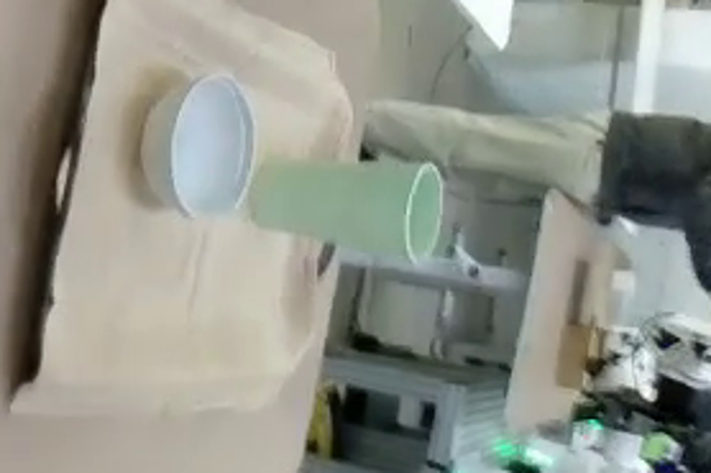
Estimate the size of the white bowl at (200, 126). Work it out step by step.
True size ≈ 10.9 cm
Edge pixels: (198, 80), (198, 216)
Size in the image = 216 - 80 = 136 px
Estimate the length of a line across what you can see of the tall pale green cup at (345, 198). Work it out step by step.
True size ≈ 7.1 cm
Edge pixels: (344, 247), (346, 166)
Size in the image = √((346 - 344)² + (247 - 166)²) = 81 px
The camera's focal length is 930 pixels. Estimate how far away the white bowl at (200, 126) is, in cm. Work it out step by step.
Depth = focal length × true size / size in the image = 930 × 10.9 / 136 = 74.5 cm
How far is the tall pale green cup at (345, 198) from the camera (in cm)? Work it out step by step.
Depth = focal length × true size / size in the image = 930 × 7.1 / 81 = 81.5 cm
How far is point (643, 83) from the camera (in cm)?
327.5
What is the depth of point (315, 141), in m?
0.93
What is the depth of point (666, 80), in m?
3.79
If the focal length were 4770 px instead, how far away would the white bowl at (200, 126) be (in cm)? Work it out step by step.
Depth = focal length × true size / size in the image = 4770 × 10.9 / 136 = 382.3 cm
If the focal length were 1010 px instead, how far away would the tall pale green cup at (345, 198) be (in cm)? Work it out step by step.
Depth = focal length × true size / size in the image = 1010 × 7.1 / 81 = 88.5 cm
